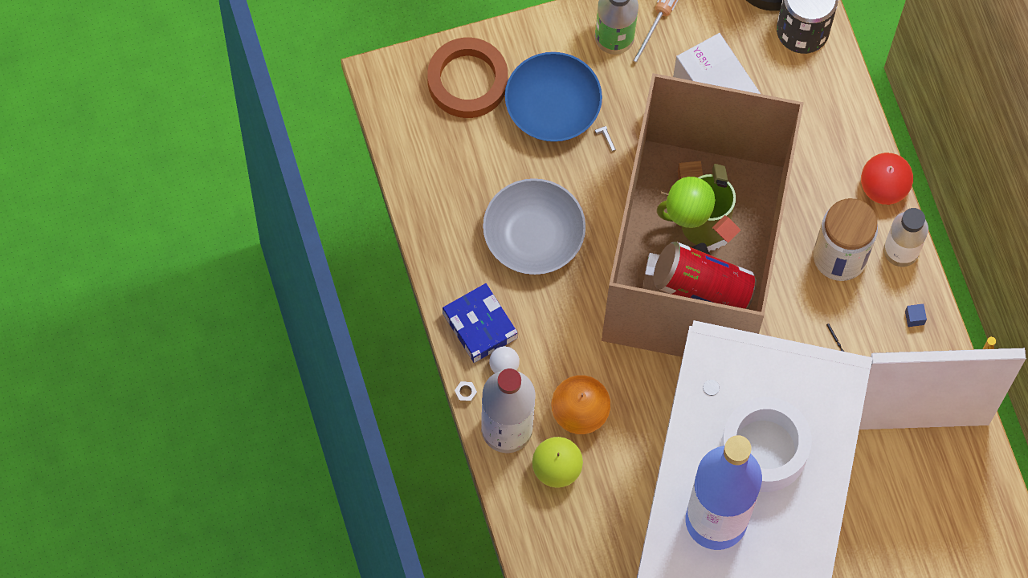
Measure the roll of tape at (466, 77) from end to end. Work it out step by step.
Physical size ≈ 11.0 cm
Endpoints: (427, 77), (507, 77)
Size in pixels = 507 − 427 = 80 px
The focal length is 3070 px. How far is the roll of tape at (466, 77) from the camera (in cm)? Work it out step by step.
Depth = focal length × physical size / size in pixels = 3070 × 11.0 / 80 = 422.1 cm
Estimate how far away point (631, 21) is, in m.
4.153
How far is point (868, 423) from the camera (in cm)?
403.5
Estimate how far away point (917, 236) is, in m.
4.054
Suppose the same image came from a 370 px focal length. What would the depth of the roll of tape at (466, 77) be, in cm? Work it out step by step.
Depth = focal length × physical size / size in pixels = 370 × 11.0 / 80 = 50.9 cm
